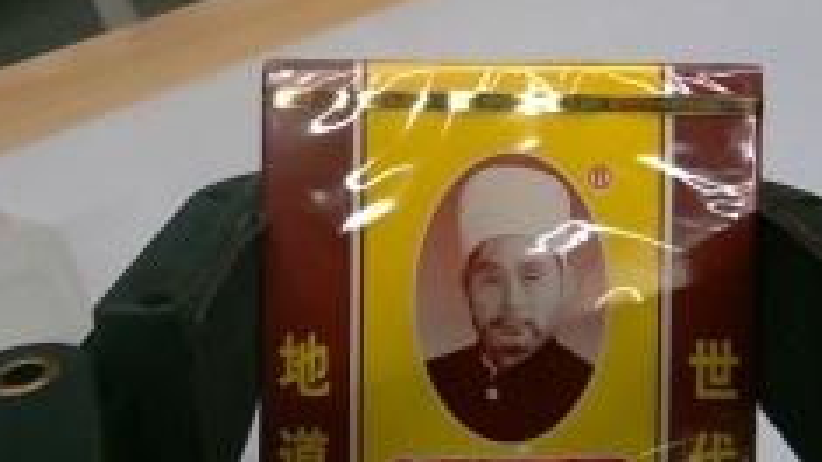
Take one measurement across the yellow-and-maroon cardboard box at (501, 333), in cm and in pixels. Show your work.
Actual span: about 5.5 cm
Edges: (268, 332), (751, 336)
Apparent span = sqrt((751 - 268)^2 + (336 - 332)^2) = 483 px
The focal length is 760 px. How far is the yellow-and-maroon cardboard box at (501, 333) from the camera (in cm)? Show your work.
Depth = focal length * actual span / apparent span = 760 * 5.5 / 483 = 8.7 cm
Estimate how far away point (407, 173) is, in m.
0.086
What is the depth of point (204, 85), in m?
0.359
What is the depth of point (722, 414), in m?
0.086
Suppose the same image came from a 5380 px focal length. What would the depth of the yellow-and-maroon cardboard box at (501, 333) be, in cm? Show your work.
Depth = focal length * actual span / apparent span = 5380 * 5.5 / 483 = 61.3 cm
